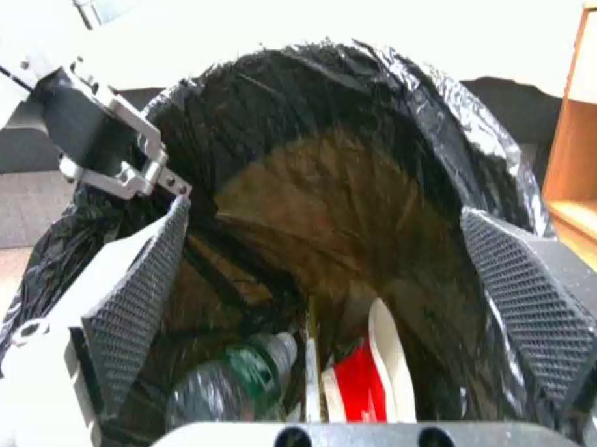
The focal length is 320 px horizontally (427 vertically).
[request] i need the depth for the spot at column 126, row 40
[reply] Roughly 22.1 inches from the viewpoint.
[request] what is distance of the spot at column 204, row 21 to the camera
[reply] Its depth is about 22.1 inches.
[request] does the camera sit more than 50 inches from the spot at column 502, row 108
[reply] no
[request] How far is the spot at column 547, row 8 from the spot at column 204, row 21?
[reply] I get 28.2 inches.
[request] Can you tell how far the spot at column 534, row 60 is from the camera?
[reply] Estimated at 26.9 inches.
